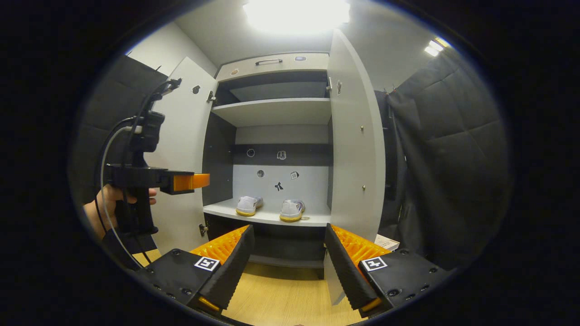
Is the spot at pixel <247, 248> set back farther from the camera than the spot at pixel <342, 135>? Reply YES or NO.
NO.

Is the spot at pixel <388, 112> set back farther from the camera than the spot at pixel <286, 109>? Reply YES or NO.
YES.

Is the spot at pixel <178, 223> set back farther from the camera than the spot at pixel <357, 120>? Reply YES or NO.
YES.

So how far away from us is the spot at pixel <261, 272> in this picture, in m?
0.434 metres.

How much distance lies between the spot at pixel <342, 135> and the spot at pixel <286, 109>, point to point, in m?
0.304 metres.

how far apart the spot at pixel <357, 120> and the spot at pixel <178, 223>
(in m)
0.563 metres.

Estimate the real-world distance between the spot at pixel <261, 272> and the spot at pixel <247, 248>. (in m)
0.524 metres.

